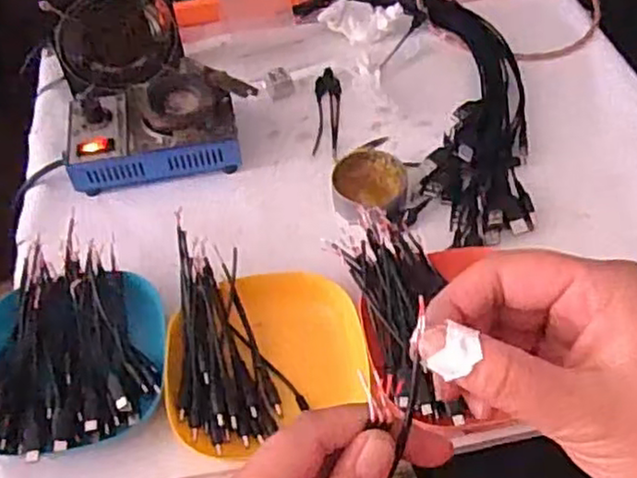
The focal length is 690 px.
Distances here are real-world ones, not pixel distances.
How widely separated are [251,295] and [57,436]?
0.530 feet

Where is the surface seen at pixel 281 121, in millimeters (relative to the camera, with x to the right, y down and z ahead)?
(-37, -115, 677)

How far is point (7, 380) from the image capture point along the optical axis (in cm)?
48.6

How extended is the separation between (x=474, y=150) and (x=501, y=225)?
0.077 meters

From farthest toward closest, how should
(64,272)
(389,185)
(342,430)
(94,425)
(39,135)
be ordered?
(39,135) → (389,185) → (64,272) → (94,425) → (342,430)

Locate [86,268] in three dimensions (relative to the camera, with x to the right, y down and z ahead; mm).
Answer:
(-179, 23, 534)

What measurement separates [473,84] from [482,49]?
0.192 ft

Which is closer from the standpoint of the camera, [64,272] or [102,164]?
[64,272]

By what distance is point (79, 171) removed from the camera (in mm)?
609

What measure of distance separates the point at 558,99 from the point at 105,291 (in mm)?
453

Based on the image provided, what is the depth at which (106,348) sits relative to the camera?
0.503m

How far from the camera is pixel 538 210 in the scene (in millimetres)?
579

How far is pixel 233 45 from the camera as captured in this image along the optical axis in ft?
2.444

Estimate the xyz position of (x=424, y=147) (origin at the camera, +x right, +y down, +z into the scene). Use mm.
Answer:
(97, -85, 640)

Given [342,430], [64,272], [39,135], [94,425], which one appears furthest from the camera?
[39,135]

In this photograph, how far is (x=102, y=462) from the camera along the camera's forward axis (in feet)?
1.535

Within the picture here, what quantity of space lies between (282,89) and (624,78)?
0.340 metres

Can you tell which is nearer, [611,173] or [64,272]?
[64,272]

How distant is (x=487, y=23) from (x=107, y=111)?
1.315ft

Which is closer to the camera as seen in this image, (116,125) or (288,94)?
(116,125)

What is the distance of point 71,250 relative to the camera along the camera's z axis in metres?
0.542

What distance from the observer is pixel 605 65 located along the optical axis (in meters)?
0.701

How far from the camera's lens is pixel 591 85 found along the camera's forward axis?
681mm
